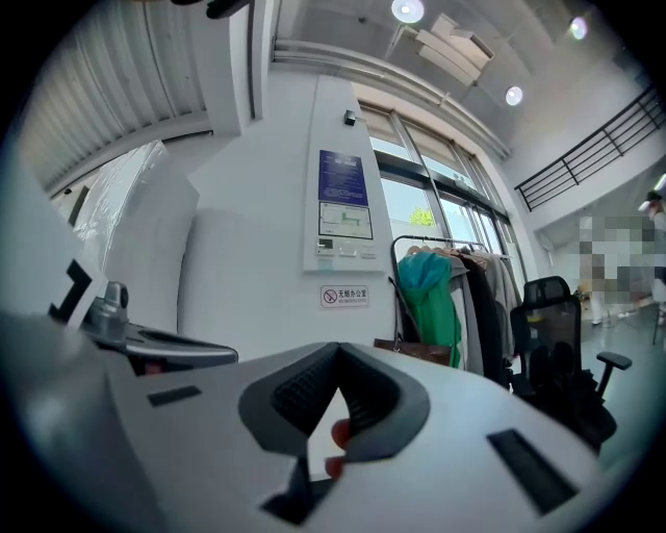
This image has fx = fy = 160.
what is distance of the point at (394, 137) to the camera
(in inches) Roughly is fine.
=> ~86 in
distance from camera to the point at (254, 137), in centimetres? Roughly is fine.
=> ~89 cm
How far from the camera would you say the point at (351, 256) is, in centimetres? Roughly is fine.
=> ~76 cm
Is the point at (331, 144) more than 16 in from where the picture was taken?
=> yep
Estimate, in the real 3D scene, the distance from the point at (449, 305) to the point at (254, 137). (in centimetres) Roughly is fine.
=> ~160 cm
